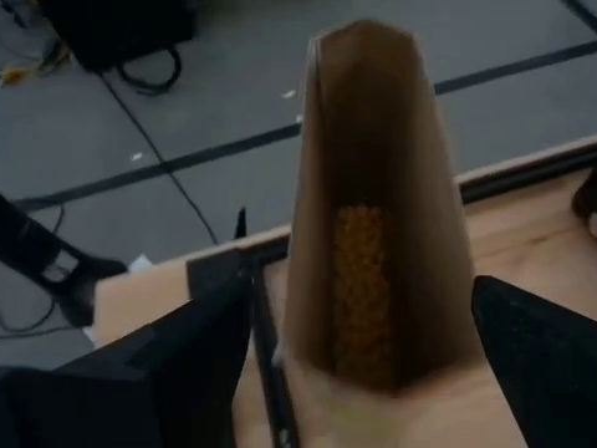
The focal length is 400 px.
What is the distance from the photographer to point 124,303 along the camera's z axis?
43.4 centimetres

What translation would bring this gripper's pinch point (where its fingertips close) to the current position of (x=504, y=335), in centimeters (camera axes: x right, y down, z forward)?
(2.7, 0.5, -2.2)

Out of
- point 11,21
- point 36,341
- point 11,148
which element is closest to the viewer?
point 36,341

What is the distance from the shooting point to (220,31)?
83.90 inches

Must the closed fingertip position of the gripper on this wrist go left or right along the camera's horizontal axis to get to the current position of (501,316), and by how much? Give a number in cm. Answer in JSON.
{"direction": "right", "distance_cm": 2.6}

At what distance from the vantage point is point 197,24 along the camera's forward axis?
7.201 feet

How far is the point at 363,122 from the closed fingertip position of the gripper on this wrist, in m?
0.18

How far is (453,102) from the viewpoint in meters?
1.67

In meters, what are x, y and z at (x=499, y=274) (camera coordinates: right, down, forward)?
(0.199, 0.050, 0.382)

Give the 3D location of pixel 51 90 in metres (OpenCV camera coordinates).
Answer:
(-1.208, -0.658, 2.083)

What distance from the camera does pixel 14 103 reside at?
2065 millimetres

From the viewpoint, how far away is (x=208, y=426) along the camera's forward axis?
8.0 centimetres

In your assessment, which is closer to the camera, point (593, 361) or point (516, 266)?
point (593, 361)

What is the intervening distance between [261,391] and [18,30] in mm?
2804

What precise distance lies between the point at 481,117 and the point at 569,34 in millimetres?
679

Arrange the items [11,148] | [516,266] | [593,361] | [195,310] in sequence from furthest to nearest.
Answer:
[11,148] > [516,266] > [195,310] > [593,361]

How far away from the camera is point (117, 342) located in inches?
2.73

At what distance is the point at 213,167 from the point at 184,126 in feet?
0.96

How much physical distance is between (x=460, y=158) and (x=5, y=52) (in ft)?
7.86

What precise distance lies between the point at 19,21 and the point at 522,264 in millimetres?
2882

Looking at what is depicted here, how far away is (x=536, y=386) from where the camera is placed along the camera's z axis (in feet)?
0.25

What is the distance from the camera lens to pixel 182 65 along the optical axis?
2.03 metres

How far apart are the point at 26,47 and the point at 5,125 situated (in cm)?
55.8

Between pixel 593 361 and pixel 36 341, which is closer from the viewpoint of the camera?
pixel 593 361

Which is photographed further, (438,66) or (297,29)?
(297,29)

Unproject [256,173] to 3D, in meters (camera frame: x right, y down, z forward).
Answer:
(-0.158, -0.197, 1.596)

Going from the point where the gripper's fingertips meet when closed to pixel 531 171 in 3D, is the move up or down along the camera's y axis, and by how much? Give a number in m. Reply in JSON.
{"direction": "up", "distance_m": 0.080}
